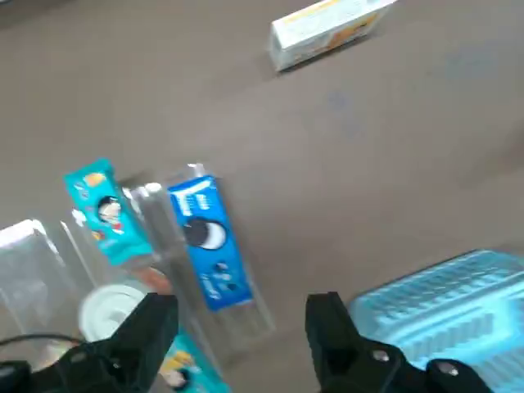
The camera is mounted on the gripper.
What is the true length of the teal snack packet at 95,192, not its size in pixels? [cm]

about 11.9cm

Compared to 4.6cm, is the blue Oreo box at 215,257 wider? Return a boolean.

true

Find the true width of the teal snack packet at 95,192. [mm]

about 50mm

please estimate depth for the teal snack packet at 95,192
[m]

about 0.365m

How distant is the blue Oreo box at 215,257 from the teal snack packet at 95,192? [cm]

about 16.5cm

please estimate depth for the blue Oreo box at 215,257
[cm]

about 41.8cm

